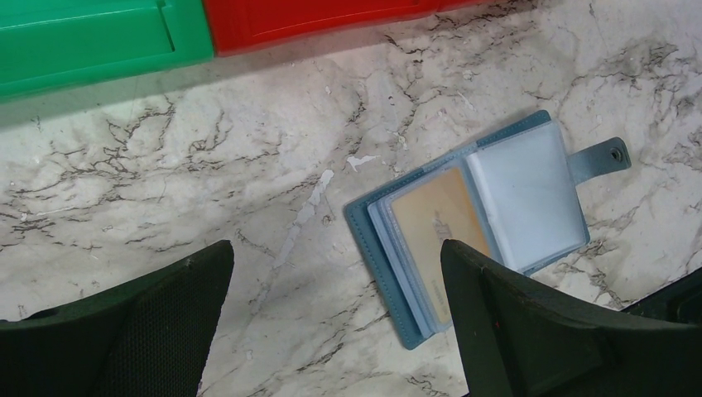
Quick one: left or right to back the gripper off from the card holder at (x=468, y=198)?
left
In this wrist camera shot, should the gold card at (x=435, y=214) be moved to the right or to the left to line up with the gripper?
left
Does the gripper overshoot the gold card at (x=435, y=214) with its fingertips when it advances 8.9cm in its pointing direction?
yes
